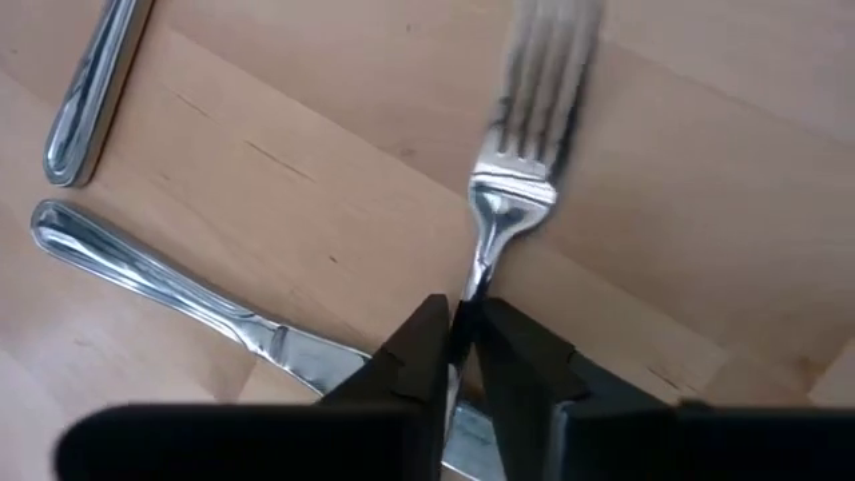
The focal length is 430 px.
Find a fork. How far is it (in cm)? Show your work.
Pixel: (521, 165)
Edge pixels: (469, 199), (545, 218)
Span in pixels = √((545 − 469)² + (218 − 199)²) = 78 px
Real span ≈ 1.7 cm
Distance from the camera = focal length × real span / span in pixels = 430 × 1.7 / 78 = 9.4 cm
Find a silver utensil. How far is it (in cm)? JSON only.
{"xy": [84, 118], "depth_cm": 13.1}
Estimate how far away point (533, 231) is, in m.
0.090
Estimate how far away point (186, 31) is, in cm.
12.2
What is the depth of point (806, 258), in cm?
7.8
